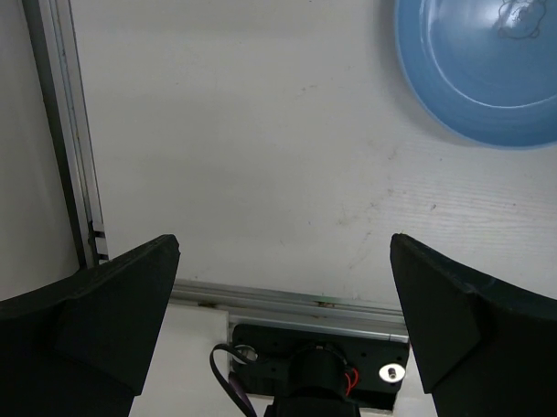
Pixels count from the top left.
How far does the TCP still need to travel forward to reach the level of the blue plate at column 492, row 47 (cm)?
18.3 cm
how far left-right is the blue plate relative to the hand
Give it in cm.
Right by 15.8 cm
